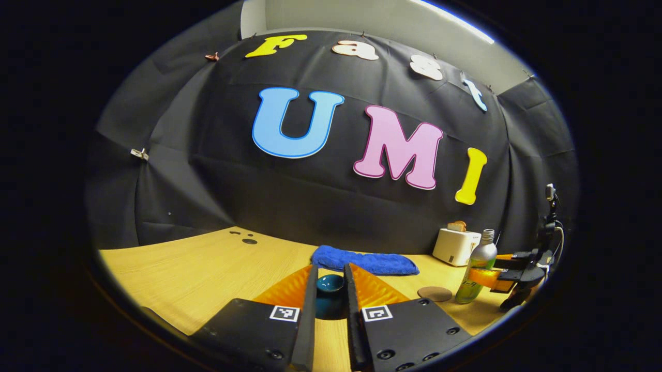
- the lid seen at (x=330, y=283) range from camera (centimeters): 11.1
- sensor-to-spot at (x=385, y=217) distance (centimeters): 57.0
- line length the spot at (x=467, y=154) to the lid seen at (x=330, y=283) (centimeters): 83.0
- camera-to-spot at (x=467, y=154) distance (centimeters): 55.9
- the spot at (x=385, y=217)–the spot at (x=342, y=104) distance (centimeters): 51.1
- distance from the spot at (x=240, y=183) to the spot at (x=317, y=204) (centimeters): 29.8
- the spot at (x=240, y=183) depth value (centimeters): 54.3
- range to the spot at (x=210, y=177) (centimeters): 51.7
